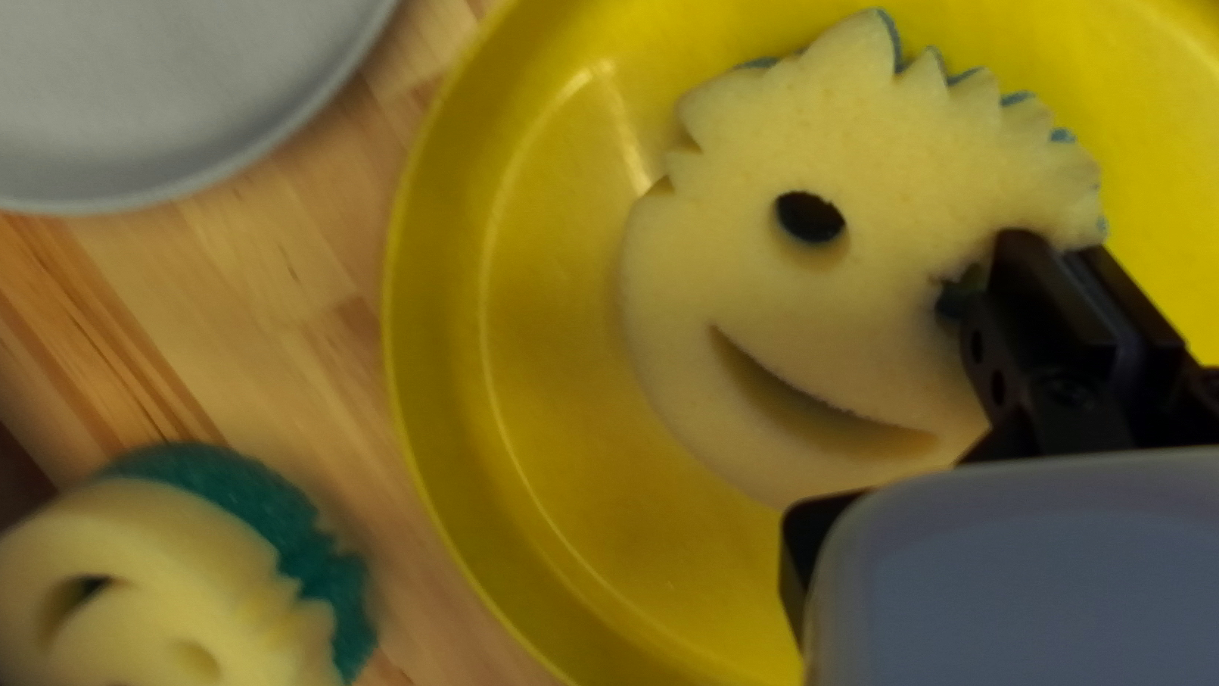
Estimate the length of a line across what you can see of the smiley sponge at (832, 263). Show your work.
True span ≈ 10.0 cm
Edges: (707, 464), (950, 76)
Span in the image = √((950 - 707)² + (464 - 76)²) = 458 px
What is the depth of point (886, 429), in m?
0.180
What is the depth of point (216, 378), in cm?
24.3
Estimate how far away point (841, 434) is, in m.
0.181
